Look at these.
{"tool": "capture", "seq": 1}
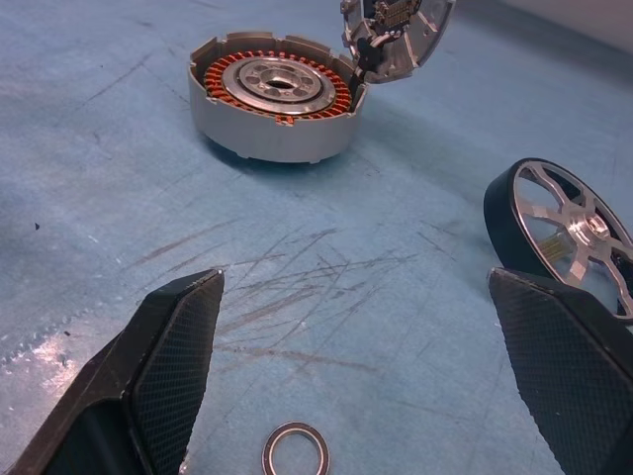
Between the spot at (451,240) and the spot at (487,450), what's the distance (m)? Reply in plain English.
Somewhere around 0.097 m.
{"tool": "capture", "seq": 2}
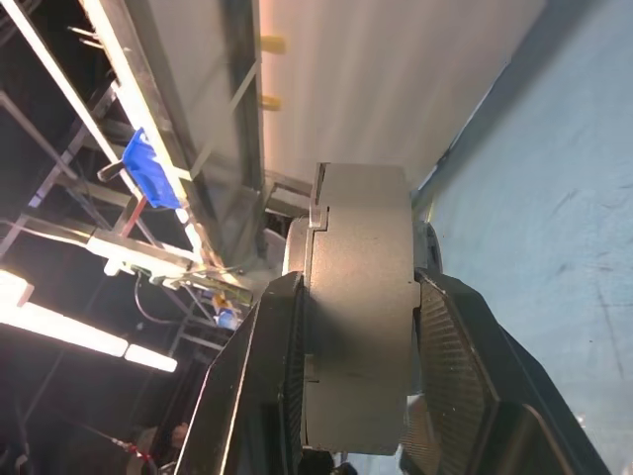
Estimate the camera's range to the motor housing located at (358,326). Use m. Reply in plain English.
0.092 m from the camera.
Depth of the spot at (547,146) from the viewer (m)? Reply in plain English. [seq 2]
Close to 0.392 m.
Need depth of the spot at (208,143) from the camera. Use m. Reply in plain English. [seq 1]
About 0.210 m.
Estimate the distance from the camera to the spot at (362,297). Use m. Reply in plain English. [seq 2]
The spot at (362,297) sits about 0.091 m away.
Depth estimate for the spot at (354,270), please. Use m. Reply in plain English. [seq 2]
Somewhere near 0.093 m.
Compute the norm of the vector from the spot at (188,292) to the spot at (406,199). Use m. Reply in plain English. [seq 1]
roughly 0.156 m
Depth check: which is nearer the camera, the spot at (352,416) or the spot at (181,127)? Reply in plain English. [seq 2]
Closer: the spot at (352,416)
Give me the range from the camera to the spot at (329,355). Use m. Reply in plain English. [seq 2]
It's about 0.094 m away.
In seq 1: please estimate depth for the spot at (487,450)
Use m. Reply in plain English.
Approximately 0.135 m.
